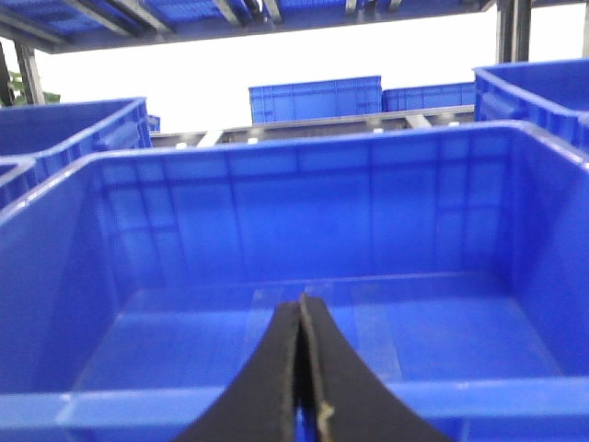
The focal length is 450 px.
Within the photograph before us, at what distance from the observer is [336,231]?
0.471 meters

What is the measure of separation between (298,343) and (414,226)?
0.392 metres

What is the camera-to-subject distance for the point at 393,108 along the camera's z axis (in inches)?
70.82

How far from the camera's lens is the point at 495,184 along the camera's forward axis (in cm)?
44.3

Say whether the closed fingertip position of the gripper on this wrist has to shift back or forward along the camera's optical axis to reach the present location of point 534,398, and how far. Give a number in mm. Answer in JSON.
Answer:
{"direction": "forward", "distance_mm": 38}

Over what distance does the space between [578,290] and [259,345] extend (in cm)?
32.6

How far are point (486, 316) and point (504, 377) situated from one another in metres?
0.072

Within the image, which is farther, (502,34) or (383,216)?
(502,34)

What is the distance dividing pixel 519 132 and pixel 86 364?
1.447ft

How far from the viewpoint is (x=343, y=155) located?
1.433 ft

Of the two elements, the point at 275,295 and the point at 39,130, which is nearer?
the point at 275,295

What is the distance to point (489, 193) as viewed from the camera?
44.8 cm

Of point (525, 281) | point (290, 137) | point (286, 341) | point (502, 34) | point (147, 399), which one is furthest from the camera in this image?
point (502, 34)

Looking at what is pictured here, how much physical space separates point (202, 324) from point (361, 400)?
0.402 metres

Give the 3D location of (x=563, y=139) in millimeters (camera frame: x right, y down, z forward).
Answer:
(267, -70, 450)

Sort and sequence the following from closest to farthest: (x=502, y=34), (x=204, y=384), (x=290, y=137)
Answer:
(x=204, y=384) → (x=290, y=137) → (x=502, y=34)

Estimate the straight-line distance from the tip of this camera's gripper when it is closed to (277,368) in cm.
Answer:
3.6

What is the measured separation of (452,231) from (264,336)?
1.348 ft

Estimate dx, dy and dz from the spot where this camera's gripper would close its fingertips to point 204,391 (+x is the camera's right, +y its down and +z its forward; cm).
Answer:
(-3.5, 3.5, 5.1)

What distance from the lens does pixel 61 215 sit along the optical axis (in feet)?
1.282

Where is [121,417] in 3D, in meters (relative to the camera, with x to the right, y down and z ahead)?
(-0.060, 0.074, 0.163)

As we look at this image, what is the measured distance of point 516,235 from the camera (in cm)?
42.9

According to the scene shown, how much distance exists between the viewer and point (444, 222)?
1.515 ft

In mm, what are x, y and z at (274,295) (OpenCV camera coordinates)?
(-18, 90, 484)

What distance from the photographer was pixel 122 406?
0.167 m

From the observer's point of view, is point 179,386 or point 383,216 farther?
point 383,216

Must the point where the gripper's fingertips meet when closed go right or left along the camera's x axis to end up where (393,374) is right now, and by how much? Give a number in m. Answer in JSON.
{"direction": "right", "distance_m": 0.081}
